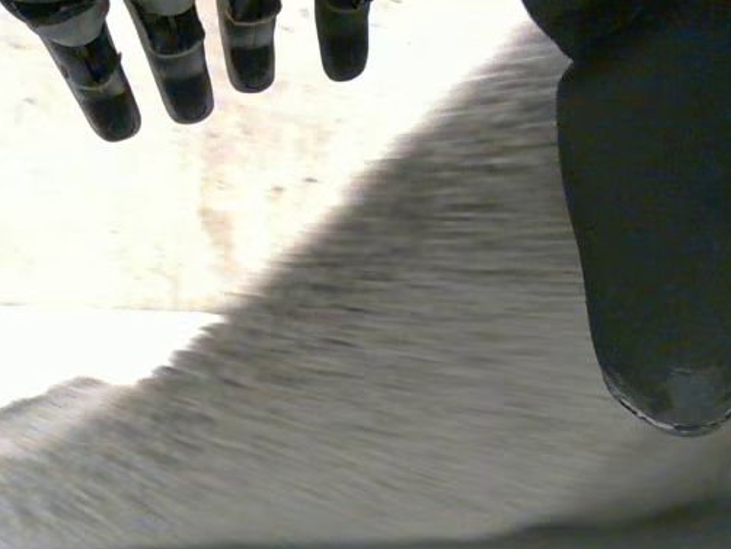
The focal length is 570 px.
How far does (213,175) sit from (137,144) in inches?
3.31

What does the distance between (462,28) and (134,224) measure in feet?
1.52

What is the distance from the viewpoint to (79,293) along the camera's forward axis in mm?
615

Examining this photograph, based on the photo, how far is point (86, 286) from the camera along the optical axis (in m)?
0.62

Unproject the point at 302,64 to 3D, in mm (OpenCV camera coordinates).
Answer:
(-73, -241, 664)

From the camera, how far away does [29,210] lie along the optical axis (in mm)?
586

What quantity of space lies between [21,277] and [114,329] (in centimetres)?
11.9

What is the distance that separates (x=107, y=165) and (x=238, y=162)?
0.452 ft

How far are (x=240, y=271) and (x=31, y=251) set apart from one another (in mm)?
219

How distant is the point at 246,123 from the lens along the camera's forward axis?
652 millimetres

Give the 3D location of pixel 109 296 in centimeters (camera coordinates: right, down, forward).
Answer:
(-28.2, 2.4, 62.7)

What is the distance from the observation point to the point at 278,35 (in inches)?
25.53

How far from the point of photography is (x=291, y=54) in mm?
658

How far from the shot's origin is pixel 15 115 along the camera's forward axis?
0.57m

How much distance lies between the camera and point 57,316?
587 millimetres

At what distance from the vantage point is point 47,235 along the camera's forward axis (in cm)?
59.5

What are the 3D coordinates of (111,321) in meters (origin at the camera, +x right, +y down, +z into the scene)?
(-0.269, 0.049, 0.600)

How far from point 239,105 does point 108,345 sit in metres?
0.30
